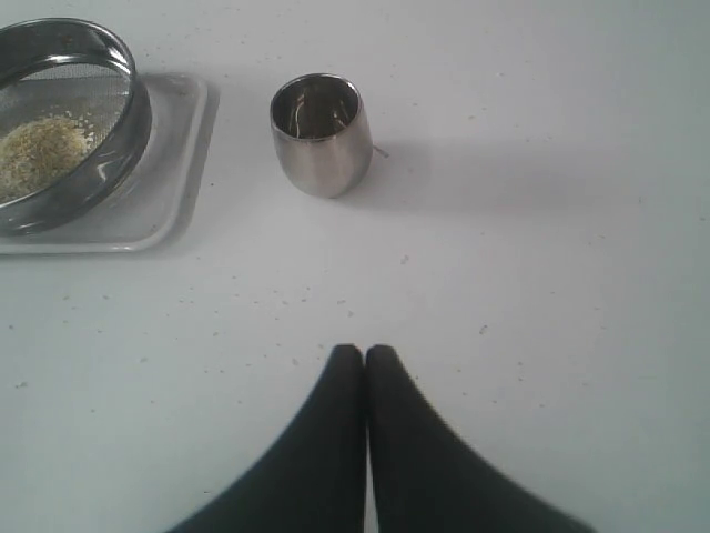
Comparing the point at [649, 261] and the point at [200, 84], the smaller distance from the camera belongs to the point at [649, 261].
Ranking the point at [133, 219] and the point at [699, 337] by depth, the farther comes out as the point at [133, 219].
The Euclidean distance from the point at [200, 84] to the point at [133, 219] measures 158 mm.
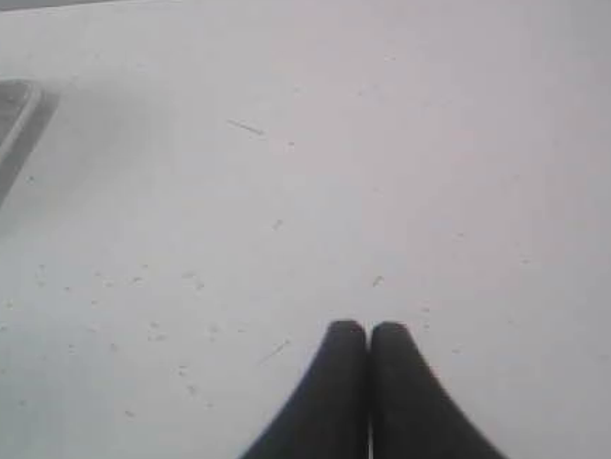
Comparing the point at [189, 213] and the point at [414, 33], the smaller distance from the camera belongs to the point at [189, 213].
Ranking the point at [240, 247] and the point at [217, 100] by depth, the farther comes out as the point at [217, 100].
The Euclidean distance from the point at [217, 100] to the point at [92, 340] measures 238 mm.
